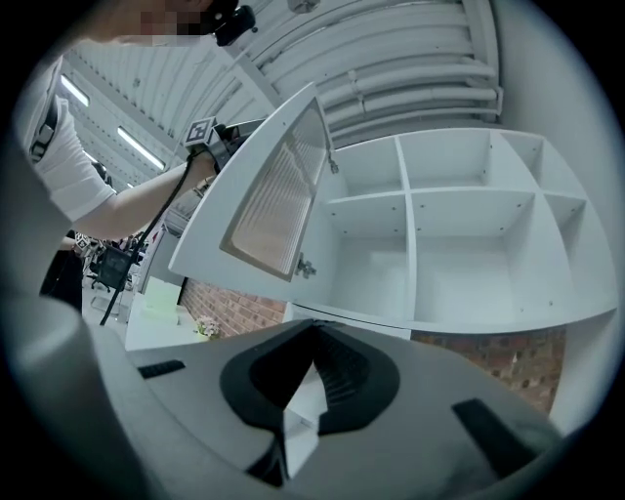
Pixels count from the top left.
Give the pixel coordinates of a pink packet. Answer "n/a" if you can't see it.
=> n/a
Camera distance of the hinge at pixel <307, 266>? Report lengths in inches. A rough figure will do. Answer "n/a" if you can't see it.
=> 17
